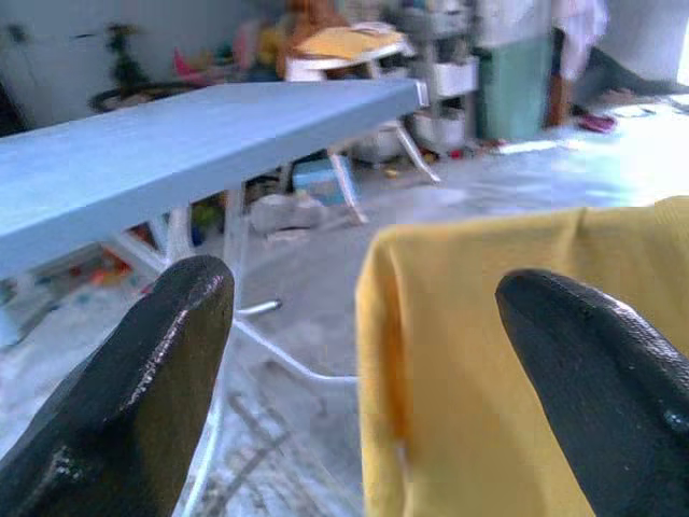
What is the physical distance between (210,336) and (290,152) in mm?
550

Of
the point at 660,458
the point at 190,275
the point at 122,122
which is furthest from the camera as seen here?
the point at 122,122

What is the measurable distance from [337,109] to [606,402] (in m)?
0.634

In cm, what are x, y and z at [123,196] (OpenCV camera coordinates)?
(-25.3, -6.9, 48.6)

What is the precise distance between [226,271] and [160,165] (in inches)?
19.99

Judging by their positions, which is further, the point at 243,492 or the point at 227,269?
the point at 243,492

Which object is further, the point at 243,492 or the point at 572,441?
the point at 243,492

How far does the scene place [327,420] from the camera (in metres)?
1.042

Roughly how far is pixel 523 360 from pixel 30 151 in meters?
0.938

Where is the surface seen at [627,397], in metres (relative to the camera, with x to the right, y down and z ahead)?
(0.040, 0.020, 0.064)

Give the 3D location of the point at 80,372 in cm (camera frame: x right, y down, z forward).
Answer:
(-3.9, 1.7, 6.3)

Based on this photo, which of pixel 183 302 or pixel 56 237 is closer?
pixel 183 302

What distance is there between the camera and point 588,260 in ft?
0.569

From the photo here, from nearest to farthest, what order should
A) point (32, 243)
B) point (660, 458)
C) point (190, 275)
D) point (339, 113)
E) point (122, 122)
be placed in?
point (660, 458)
point (190, 275)
point (32, 243)
point (339, 113)
point (122, 122)

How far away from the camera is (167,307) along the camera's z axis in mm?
74

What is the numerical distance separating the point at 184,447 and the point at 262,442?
40.95 inches

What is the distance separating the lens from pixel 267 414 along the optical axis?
1.086m

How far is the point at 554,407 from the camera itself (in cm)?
7.9

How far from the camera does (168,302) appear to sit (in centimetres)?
7.5

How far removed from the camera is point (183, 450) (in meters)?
0.074

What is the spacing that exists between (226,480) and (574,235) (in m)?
0.981

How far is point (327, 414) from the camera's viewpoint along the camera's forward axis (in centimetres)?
106.0

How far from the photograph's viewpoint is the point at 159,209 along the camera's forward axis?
51.5cm
